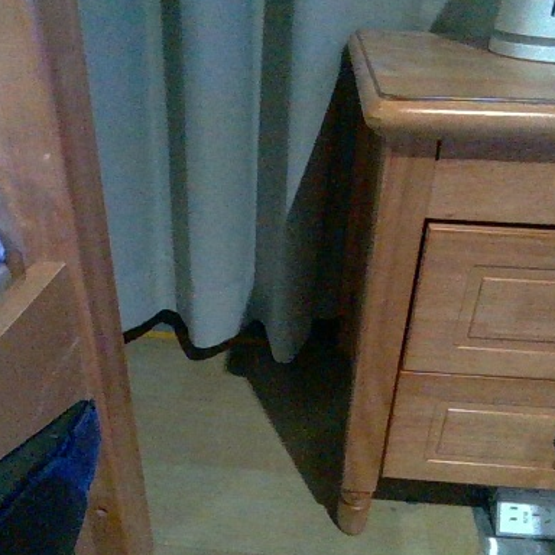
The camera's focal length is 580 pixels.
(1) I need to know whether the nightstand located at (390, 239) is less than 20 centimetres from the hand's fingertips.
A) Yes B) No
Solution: B) No
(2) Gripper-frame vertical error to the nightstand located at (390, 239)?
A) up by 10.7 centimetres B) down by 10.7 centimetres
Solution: B) down by 10.7 centimetres
